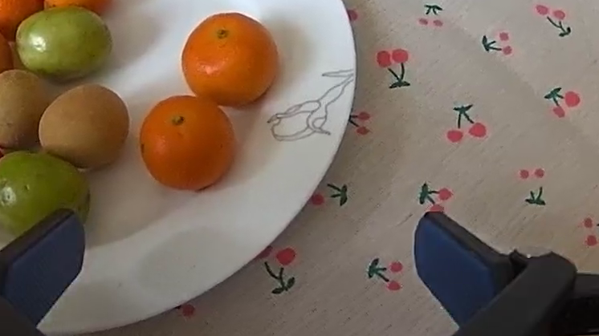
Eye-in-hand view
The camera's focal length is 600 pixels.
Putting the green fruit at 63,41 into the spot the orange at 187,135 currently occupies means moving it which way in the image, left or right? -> Right
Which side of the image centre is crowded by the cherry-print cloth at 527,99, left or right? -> Right
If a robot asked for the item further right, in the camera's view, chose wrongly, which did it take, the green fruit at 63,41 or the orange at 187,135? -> The green fruit
